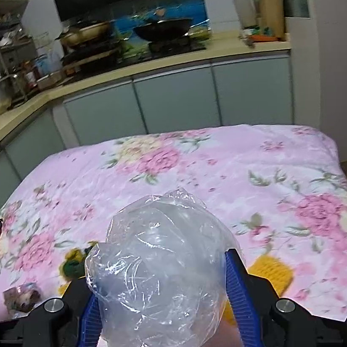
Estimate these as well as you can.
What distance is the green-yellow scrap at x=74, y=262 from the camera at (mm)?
About 285 mm
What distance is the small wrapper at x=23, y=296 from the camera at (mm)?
About 246 mm
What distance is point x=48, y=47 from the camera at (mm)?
About 1465 mm
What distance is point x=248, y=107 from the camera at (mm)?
About 1195 mm
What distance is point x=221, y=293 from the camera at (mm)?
About 108 mm
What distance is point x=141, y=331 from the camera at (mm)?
About 89 mm
